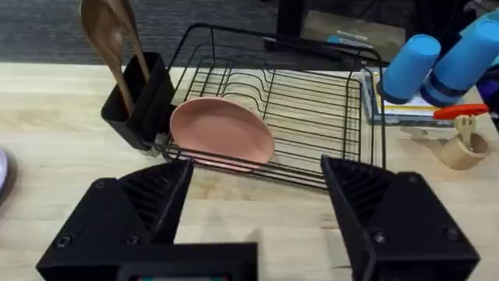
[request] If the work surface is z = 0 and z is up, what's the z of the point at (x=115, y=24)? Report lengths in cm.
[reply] It's 18.2 cm up.
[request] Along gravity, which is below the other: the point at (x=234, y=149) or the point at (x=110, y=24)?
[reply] The point at (x=234, y=149) is lower.
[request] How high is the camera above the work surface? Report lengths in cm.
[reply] The camera is at 49.5 cm.
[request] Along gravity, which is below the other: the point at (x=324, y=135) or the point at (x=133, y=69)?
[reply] The point at (x=324, y=135) is lower.
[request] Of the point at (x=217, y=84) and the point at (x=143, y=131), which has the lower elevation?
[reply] The point at (x=217, y=84) is lower.
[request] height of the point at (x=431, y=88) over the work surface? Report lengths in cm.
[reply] Its height is 6.7 cm.
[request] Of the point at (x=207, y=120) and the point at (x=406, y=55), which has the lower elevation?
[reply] The point at (x=207, y=120) is lower.
